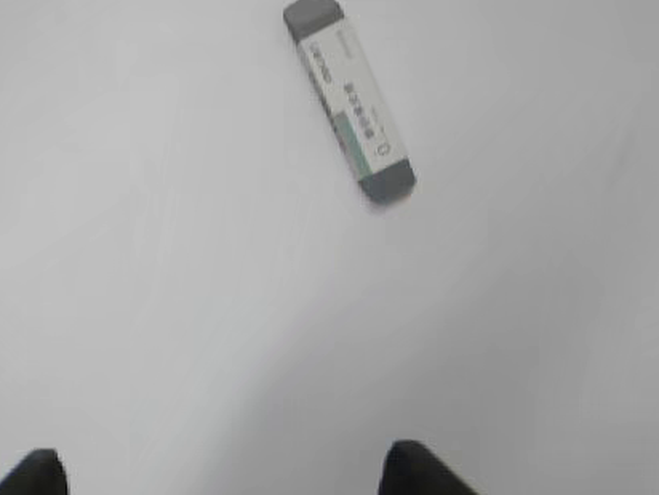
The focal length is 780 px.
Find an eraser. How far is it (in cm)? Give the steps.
Position in the image: (322, 32)
Endpoints: (325, 108), (376, 86)
Apparent size = √((376 - 325)² + (108 - 86)²) = 56 px
Actual size ≈ 1.6 cm
Distance from the camera = focal length × actual size / apparent size = 780 × 1.6 / 56 = 22.3 cm
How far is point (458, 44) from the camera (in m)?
0.24
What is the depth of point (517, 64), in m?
0.24
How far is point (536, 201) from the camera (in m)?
0.25
